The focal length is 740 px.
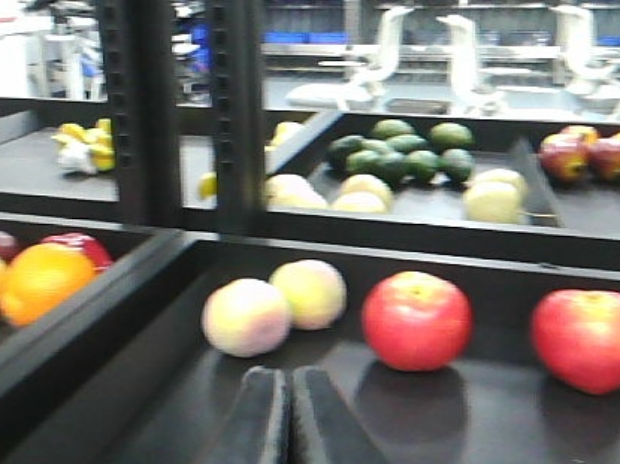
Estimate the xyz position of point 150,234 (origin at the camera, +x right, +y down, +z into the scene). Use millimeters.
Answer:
(-193, 4, 885)

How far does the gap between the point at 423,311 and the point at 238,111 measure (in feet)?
1.050

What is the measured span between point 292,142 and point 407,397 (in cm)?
73.7

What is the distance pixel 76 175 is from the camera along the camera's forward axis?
1.391m

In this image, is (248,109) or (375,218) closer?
(248,109)

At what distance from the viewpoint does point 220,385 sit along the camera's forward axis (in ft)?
2.224

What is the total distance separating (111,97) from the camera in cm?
86.2

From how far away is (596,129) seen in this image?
57.88 inches

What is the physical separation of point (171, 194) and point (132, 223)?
6.1 centimetres

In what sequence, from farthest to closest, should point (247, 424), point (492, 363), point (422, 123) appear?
point (422, 123) → point (492, 363) → point (247, 424)

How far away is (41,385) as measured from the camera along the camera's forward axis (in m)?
0.575

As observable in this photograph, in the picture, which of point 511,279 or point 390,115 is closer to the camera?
point 511,279

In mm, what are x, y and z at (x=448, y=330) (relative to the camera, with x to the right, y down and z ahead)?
(125, 90, 677)

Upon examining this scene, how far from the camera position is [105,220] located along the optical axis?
1.010 metres

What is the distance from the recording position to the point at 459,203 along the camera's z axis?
3.962 ft

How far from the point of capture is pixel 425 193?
1.258 meters

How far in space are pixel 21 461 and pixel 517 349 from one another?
18.78 inches

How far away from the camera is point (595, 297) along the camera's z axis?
681 millimetres

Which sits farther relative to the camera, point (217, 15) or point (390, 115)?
point (390, 115)

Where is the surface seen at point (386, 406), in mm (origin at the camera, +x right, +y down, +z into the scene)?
(66, 154, 652)

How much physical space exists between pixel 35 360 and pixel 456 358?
0.393 meters

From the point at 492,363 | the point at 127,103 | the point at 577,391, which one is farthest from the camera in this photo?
the point at 127,103

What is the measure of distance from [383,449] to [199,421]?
15.5 cm
